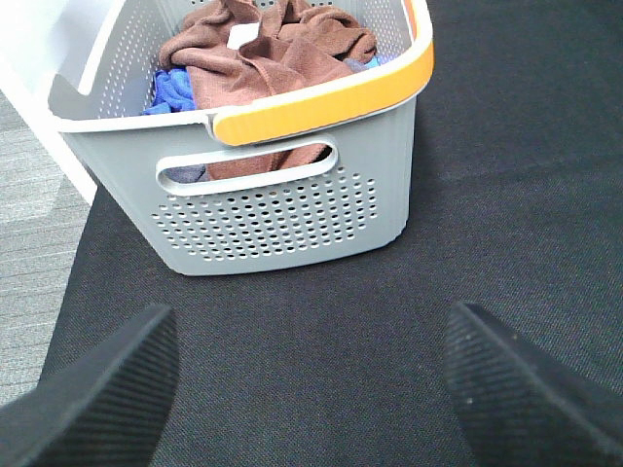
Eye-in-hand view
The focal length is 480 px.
Is the blue cloth at (176, 87) further left than the gripper is? (Y/N)

Y

Determine if the end effector, advanced 100 centimetres along its pointing direction, would still be short of the blue cloth at (176, 87). (Y/N)

N

what's the side-to-side gap from the fingers to the basket at (292, 210)
Measure in cm. Round it. Spell it out.

left one centimetre

Advance the TCP 10 centimetres along its approach direction: would it remain short of the basket at (292, 210)? (Y/N)

Y

